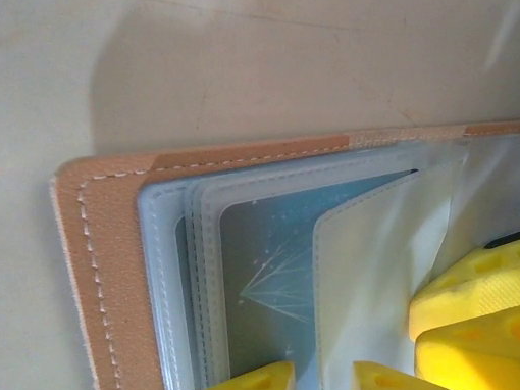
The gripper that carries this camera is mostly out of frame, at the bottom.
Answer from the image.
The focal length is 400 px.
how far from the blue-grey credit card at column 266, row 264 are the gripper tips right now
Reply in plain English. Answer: The fingertips are 32 millimetres from the blue-grey credit card at column 266, row 264.
